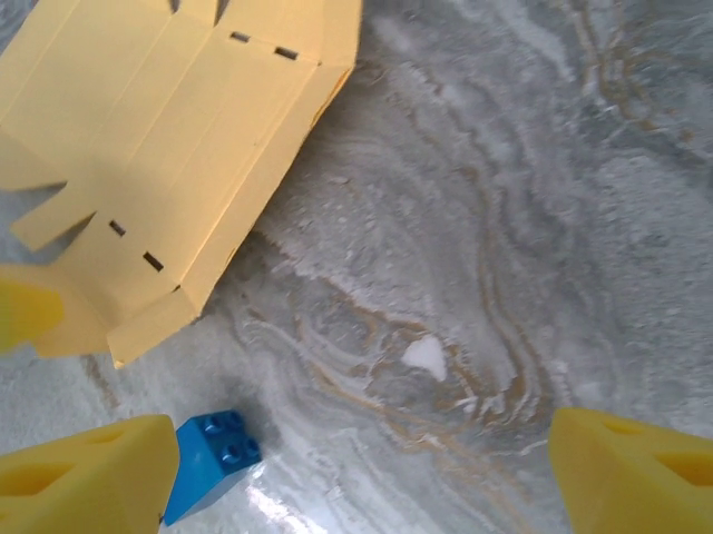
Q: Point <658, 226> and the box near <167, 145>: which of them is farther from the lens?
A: The box near <167, 145>.
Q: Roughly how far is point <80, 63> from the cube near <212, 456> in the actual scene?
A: 30.6 centimetres.
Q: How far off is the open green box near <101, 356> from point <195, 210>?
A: I don't see the open green box anywhere in the frame.
